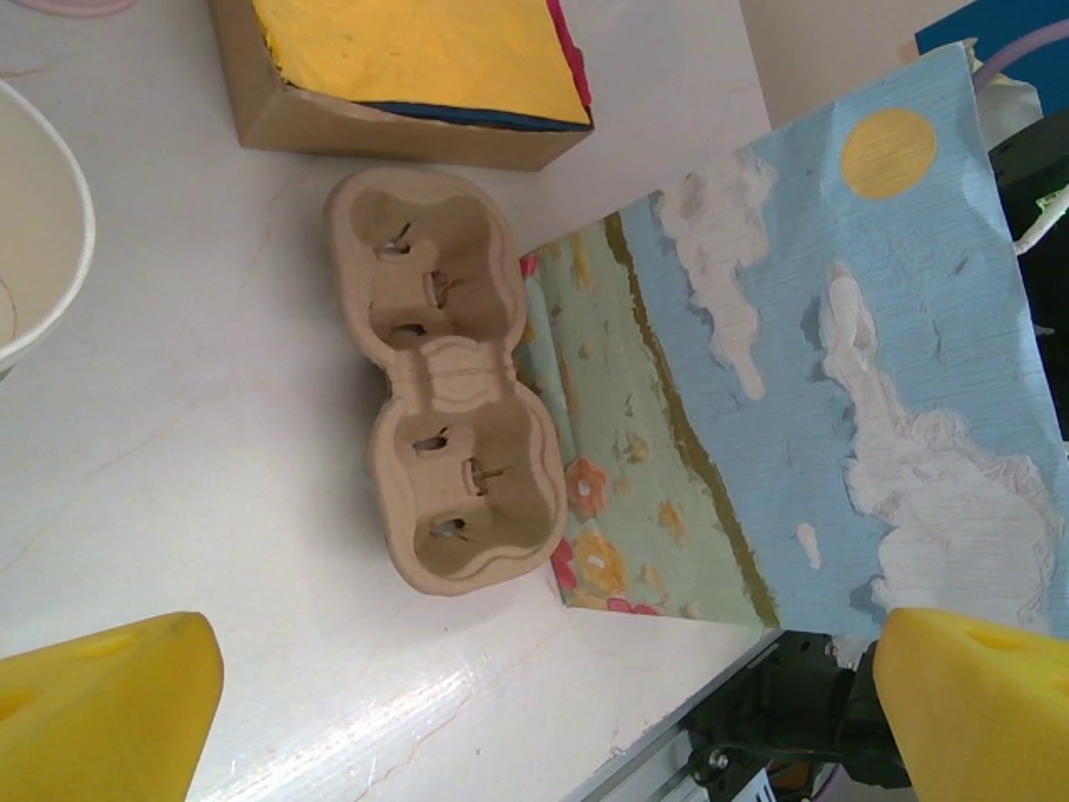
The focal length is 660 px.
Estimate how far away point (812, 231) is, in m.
0.242
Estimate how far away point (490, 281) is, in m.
0.356
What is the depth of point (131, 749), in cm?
7.6
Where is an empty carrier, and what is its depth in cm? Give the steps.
Pixel: (443, 385)
Edge pixels: (409, 171), (490, 585)
Span in pixels = sqrt((490 - 409)**2 + (585 - 171)**2) = 422 px
Physical span ~ 20.9 cm
Distance = focal length * physical span / span in pixels = 660 * 20.9 / 422 = 32.7 cm
